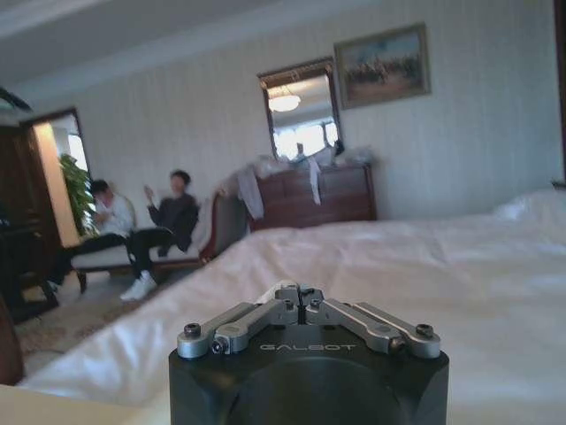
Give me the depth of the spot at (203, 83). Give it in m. Roughly 3.696 metres from the viewpoint.
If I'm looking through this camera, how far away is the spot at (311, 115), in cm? 341.0 centimetres or so.
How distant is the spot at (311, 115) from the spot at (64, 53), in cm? Approximately 267.6 centimetres.
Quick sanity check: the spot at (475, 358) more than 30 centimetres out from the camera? Yes
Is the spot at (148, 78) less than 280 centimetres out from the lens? No
